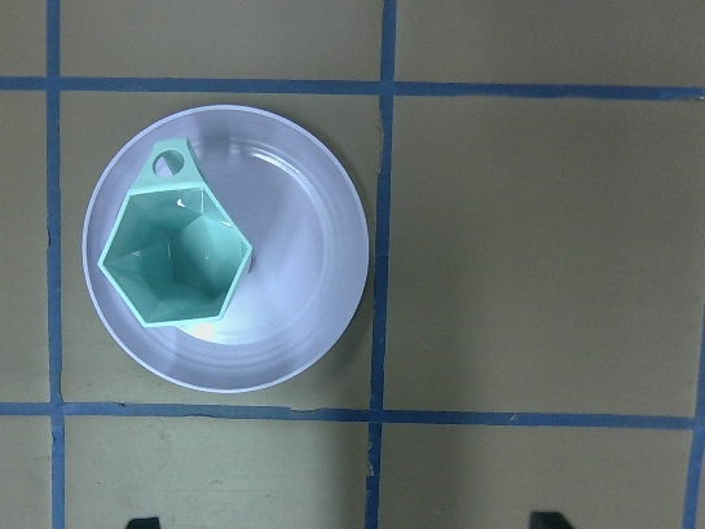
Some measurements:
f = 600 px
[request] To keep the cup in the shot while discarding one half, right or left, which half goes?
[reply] right
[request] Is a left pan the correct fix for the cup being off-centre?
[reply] yes
